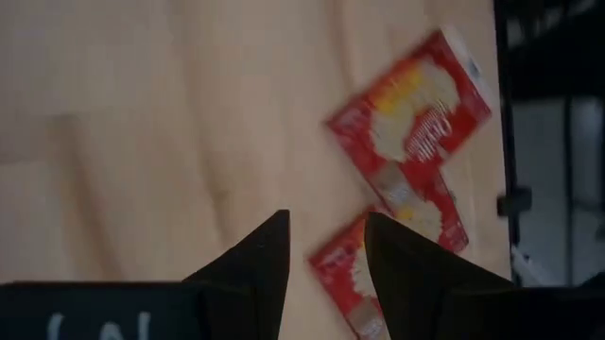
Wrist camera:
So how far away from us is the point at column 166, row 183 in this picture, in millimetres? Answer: 216 mm
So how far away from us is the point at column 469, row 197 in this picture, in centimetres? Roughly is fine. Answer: 34 cm
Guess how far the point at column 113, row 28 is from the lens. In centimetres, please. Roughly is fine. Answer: 20 cm
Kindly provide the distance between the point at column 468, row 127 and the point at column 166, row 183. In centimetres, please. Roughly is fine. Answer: 29 cm
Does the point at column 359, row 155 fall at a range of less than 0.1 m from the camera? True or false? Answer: false
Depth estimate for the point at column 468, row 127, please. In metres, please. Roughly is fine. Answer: 0.31 m
